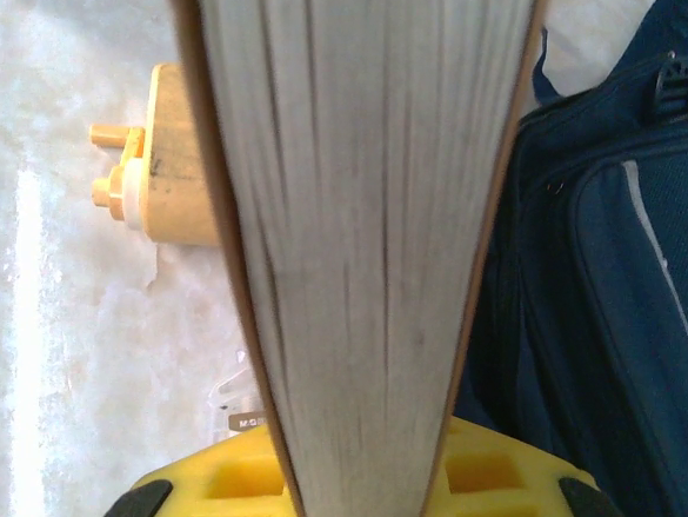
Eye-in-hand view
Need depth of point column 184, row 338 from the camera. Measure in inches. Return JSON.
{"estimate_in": 9.3}
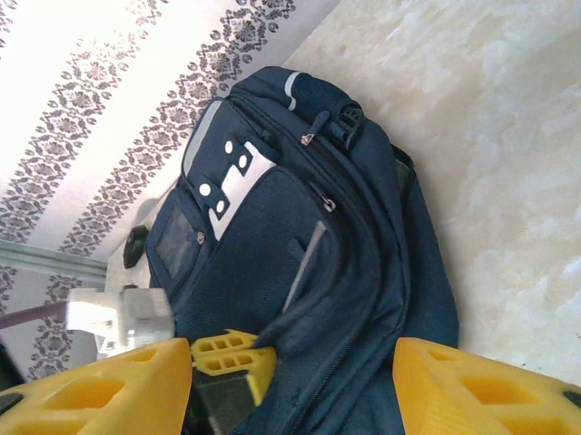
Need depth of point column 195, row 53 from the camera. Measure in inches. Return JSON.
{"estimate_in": 20.2}
